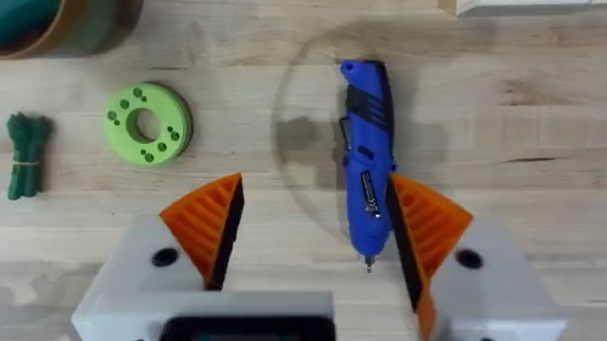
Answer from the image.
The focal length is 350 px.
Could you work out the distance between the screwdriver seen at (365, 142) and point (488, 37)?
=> approximately 0.166 m
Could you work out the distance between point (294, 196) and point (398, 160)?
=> approximately 0.123 m
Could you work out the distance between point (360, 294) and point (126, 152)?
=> approximately 0.313 m
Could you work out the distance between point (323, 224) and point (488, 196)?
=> approximately 0.186 m
